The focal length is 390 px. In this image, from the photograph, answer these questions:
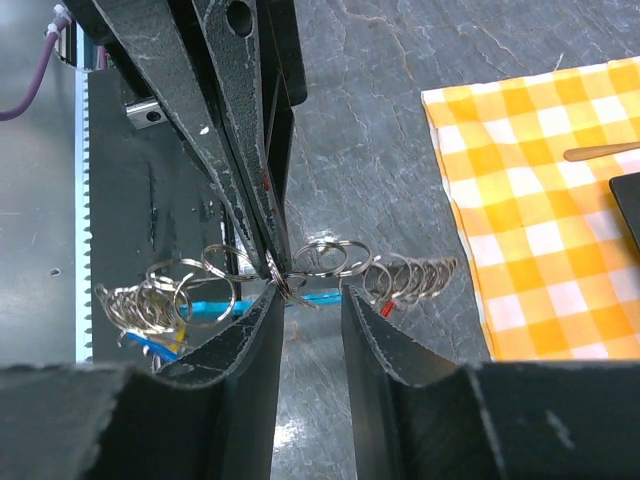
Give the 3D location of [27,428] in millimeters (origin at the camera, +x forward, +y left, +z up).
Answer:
(31, 23, -15)

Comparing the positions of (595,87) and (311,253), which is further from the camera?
(595,87)

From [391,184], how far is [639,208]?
193 millimetres

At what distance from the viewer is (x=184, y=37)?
0.380ft

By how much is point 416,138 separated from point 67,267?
32.0cm

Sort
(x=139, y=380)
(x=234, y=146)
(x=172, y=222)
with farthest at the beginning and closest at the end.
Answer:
(x=172, y=222)
(x=234, y=146)
(x=139, y=380)

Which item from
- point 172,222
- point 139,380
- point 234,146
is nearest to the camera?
point 139,380

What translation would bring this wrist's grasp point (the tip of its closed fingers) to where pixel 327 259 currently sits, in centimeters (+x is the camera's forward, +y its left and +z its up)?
(17.4, -0.9, 0.5)

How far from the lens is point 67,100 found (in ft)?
1.209

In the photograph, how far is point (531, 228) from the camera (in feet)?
1.046

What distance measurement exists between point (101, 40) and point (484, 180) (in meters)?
0.292

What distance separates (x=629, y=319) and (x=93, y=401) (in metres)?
0.375

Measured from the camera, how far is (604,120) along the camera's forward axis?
34.6 cm

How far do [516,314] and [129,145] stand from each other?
14.12 inches

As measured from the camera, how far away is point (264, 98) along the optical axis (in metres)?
0.146

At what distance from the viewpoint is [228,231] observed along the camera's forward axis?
1.089 ft

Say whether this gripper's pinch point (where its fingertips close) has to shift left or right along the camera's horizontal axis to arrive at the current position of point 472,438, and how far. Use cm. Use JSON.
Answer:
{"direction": "right", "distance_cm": 1.6}

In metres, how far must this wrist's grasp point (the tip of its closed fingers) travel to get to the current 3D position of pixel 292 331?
0.168

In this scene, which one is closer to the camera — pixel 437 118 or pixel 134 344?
pixel 134 344

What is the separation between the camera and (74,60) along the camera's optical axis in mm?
382

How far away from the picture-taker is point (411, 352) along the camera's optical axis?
8.5cm

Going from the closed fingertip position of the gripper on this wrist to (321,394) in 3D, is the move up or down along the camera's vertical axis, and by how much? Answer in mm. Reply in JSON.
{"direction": "down", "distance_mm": 96}

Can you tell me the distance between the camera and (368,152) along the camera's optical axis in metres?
0.348

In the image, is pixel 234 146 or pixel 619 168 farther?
pixel 619 168

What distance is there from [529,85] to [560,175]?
0.293ft

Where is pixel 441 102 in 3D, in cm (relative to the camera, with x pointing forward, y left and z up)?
(34.8, -11.0, 12.4)

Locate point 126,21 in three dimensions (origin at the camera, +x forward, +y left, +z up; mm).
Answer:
(110, 54, 62)
